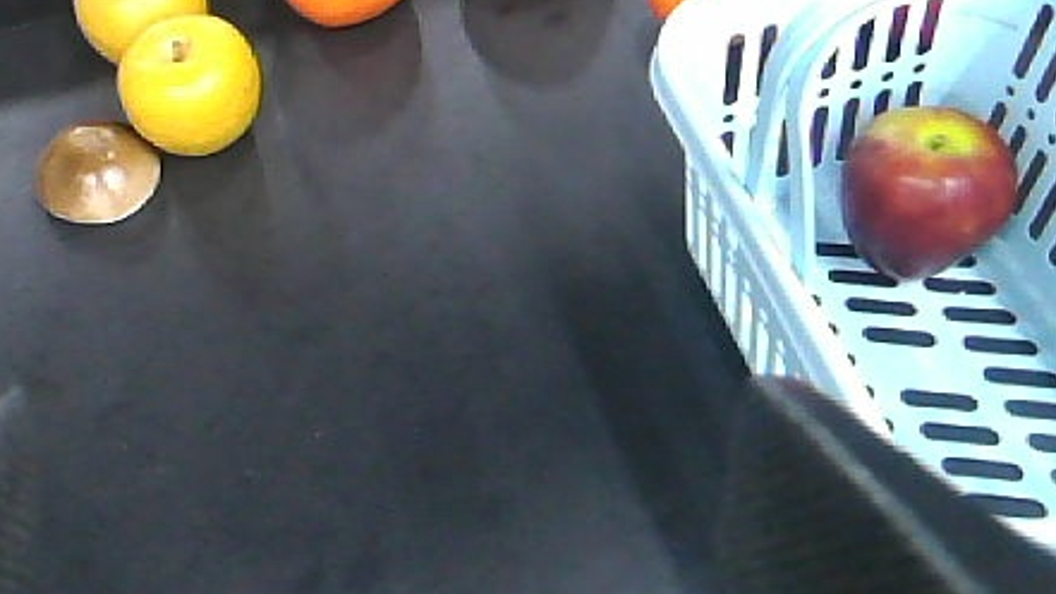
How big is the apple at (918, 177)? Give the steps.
Physical size ≈ 7.2 cm
Edges: (879, 118), (968, 252)
Size in pixels = √((968 − 879)² + (252 − 118)²) = 161 px
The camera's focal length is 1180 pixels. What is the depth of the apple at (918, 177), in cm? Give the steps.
Distance from the camera = focal length × physical size / size in pixels = 1180 × 7.2 / 161 = 52.8 cm
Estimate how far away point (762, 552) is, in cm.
11.5
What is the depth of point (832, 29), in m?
0.409
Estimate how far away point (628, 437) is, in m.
0.556
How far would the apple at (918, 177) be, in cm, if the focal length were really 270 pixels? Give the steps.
Distance from the camera = focal length × physical size / size in pixels = 270 × 7.2 / 161 = 12.1 cm
